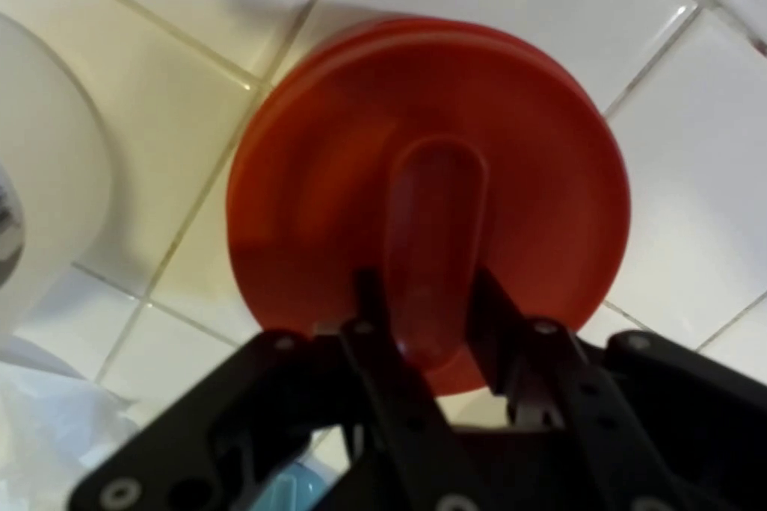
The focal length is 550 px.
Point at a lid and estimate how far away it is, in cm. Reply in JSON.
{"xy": [428, 162], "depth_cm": 14.3}
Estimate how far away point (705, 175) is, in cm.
20.8
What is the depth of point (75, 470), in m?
0.256
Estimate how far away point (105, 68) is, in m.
0.201
